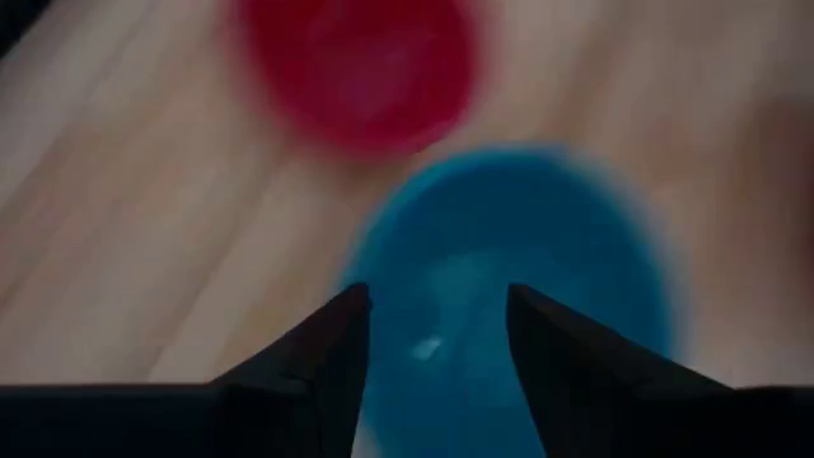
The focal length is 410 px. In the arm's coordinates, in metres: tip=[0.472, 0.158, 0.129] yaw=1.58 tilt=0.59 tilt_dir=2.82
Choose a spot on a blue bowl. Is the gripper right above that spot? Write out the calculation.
Blue bowl: pixel (501, 220)
Spot straight below the gripper: (382, 313)
Offset right in the picture: about 0.056 m
Offset up in the picture: about 0.047 m
Picture right, in the arm's axes = (cos(yaw), sin(yaw)) = (cos(1.58), sin(1.58)) = (-0.009, 1.000)
Picture up, in the arm's axes = (-sin(yaw), cos(yaw)) = (-1.000, -0.009)
Move = offset right * picture right + offset up * picture up = 0.056 * (-0.009, 1.000) + 0.047 * (-1.000, -0.009) = (-0.048, 0.056) m
New position = tip + move = (0.472, 0.158) + (-0.048, 0.056) = (0.424, 0.214) m
Length of the move = sqrt((-0.048)^2 + 0.056^2) = 0.074 m
Lined up (within 0.02 m)? 0.074 >= 0.02, so no
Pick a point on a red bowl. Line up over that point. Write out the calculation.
Red bowl: pixel (363, 62)
Spot straight below the gripper: (382, 313)
Offset right in the picture: about -0.017 m
Offset up in the picture: about 0.137 m
Picture right, in the arm's axes = (cos(yaw), sin(yaw)) = (cos(1.58), sin(1.58)) = (-0.009, 1.000)
Picture up, in the arm's axes = (-sin(yaw), cos(yaw)) = (-1.000, -0.009)
Move = offset right * picture right + offset up * picture up = -0.017 * (-0.009, 1.000) + 0.137 * (-1.000, -0.009) = (-0.137, -0.018) m
New position = tip + move = (0.472, 0.158) + (-0.137, -0.018) = (0.335, 0.140) m
Length of the move = sqrt((-0.137)^2 + (-0.018)^2) = 0.138 m
Already lined up (within 0.02 m)? 0.138 >= 0.02, so no
